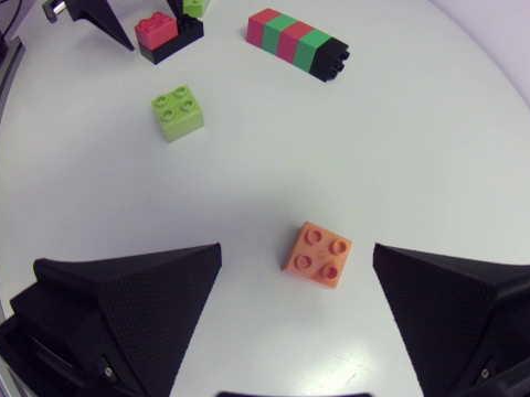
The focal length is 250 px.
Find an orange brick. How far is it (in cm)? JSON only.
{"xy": [321, 247], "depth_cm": 14.2}
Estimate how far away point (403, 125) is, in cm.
22.3
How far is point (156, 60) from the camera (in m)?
0.19
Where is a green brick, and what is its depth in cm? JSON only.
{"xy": [176, 108], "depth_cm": 15.6}
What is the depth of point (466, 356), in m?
0.04
